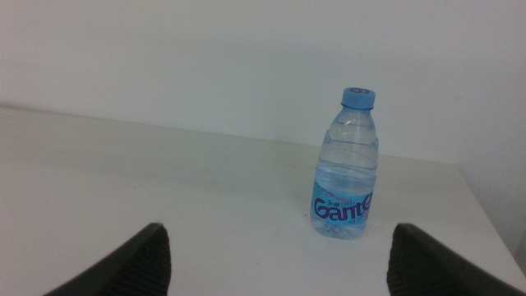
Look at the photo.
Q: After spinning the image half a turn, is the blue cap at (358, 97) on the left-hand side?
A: Yes
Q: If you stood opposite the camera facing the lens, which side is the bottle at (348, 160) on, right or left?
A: Left
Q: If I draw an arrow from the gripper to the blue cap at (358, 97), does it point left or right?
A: Right
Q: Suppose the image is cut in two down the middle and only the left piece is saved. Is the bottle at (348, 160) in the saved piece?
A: No
